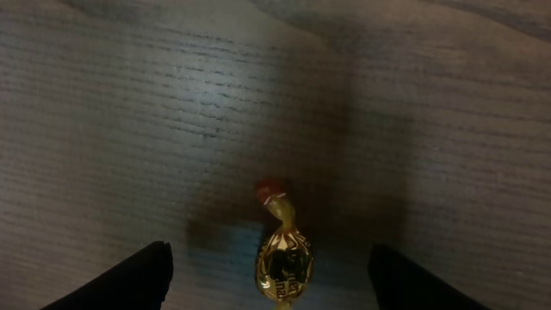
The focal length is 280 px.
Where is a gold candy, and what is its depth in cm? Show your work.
Position in the image: (282, 258)
Endpoints: (261, 244), (309, 245)
Span in pixels = sqrt((309 - 261)^2 + (245 - 244)^2) = 48 px
Actual span ≈ 1.7 cm
Depth = focal length * actual span / span in pixels = 280 * 1.7 / 48 = 9.9 cm
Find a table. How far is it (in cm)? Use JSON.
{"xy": [129, 103], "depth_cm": 10.3}
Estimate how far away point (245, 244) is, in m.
0.111
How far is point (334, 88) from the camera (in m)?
0.097
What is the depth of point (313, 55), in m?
0.095
